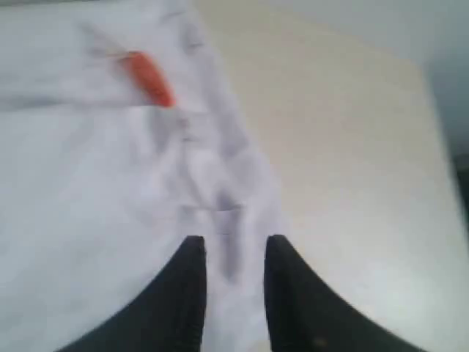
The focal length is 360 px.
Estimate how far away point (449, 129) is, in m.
0.670
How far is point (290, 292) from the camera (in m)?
0.082
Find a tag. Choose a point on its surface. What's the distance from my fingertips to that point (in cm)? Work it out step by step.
Where the fingertips would meet: pixel (238, 263), depth ≈ 12.0 cm
Tag: pixel (146, 77), depth ≈ 27.3 cm
Ahead = object depth − fingertip depth = 27.3 − 12.0 = 15.3 cm
Right of the fingertips ≈ -6.7 cm
Down from the fingertips ≈ -9.8 cm
Total distance = √(ahead² + right² + down²) = √(15.3² + (-6.7)² + (-9.8)²) = 19.4 cm
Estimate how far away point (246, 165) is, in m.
0.300
